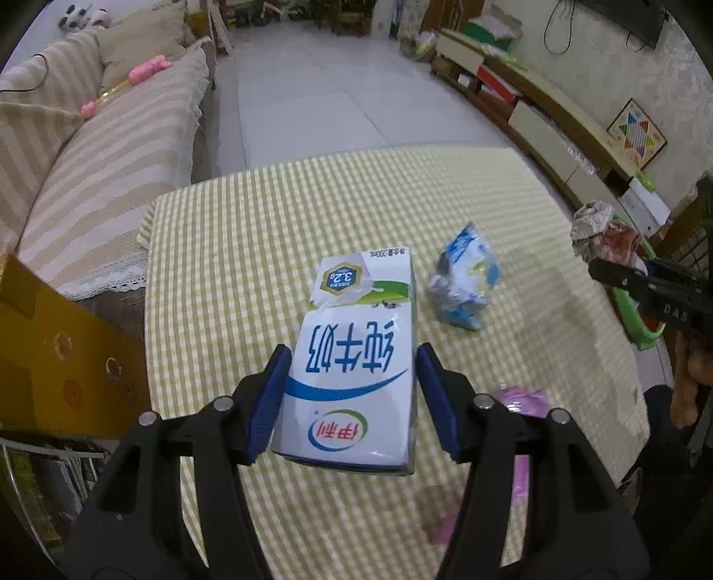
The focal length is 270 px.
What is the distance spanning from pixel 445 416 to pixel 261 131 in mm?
1278

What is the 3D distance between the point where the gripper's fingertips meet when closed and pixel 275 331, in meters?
0.109

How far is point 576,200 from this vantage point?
3.179 feet

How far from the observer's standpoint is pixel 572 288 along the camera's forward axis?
269 mm

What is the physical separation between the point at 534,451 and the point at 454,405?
0.032 metres

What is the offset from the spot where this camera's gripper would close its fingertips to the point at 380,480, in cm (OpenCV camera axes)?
(1.9, 11.8, 3.9)

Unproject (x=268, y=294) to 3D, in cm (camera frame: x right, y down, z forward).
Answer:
(-7.6, 1.2, 23.2)

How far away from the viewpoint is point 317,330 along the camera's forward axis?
0.116 metres

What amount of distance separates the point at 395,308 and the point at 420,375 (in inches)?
1.16

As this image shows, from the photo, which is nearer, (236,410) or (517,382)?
(236,410)

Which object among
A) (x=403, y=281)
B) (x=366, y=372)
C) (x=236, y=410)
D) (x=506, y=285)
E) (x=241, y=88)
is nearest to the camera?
(x=236, y=410)

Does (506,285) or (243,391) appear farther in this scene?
(506,285)

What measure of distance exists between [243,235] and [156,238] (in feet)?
0.371

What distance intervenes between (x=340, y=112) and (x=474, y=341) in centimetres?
128.4

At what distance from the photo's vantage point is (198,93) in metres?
0.614

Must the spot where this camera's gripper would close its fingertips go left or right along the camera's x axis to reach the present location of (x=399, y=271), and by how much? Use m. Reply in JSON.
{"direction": "right", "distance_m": 0.021}

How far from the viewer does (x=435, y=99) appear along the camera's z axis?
1.355 meters

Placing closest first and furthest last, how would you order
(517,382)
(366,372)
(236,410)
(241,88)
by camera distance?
(236,410) → (366,372) → (517,382) → (241,88)

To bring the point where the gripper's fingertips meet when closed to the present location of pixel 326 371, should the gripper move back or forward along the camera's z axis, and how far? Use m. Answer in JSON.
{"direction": "back", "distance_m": 0.030}

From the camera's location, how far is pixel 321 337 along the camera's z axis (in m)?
0.113

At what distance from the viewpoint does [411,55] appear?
1.720m

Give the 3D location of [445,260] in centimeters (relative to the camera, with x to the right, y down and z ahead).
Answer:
(7.7, -1.8, 22.8)

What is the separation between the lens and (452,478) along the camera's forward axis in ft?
0.562

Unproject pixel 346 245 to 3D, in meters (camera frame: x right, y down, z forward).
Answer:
(-0.009, -0.034, 0.262)

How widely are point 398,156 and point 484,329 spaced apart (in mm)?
239

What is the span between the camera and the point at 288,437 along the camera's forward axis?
8.4cm

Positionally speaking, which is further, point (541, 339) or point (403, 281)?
point (541, 339)
